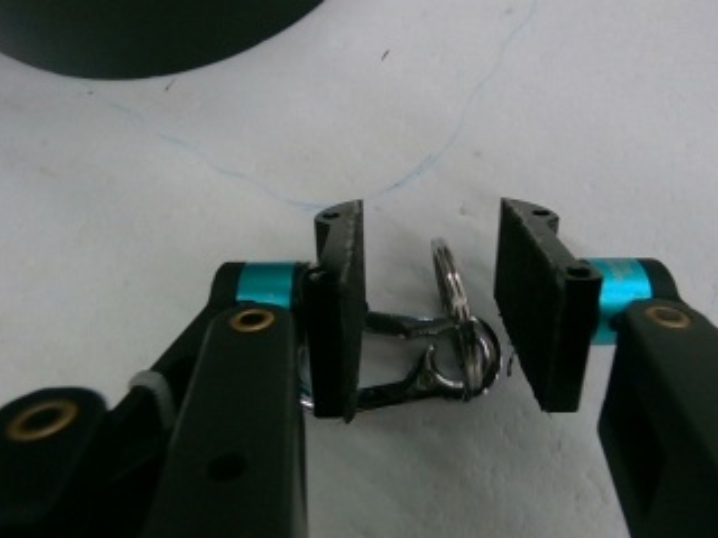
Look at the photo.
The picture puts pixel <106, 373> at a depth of 4 in.
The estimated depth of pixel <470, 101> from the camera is 5 in.
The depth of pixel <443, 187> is 5 in.
